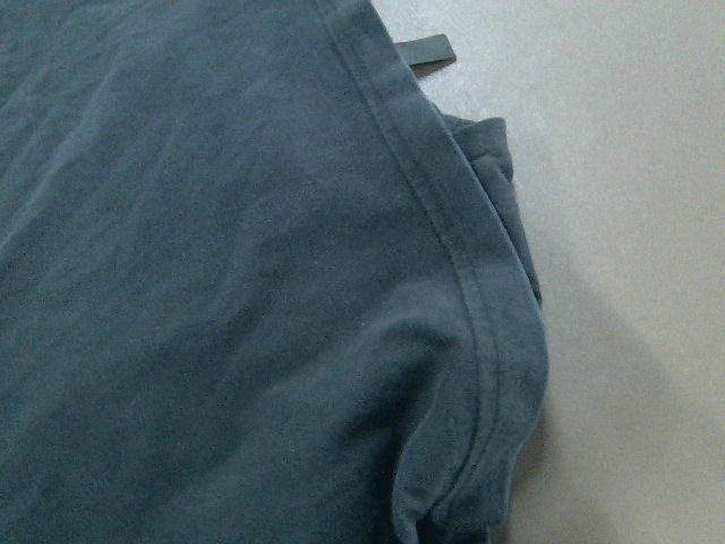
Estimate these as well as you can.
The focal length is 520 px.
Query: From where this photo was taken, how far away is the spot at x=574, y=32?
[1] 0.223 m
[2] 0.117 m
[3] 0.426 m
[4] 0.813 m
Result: 1
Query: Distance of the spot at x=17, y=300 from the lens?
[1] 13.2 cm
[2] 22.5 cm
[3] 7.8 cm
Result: 2
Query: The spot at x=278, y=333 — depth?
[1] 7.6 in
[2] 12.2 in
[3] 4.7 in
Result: 1
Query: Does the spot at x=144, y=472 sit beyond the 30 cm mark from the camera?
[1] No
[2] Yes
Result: 1
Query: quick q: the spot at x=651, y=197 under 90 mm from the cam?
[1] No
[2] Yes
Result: 1
